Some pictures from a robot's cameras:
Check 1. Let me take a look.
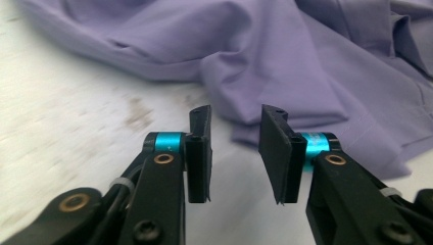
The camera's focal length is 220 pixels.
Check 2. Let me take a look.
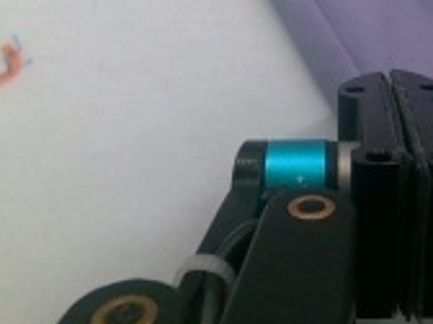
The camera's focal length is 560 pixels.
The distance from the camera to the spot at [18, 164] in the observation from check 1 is 10 centimeters.
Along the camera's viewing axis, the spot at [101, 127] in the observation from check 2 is 12 centimeters out.
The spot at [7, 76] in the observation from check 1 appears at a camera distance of 13 centimeters.
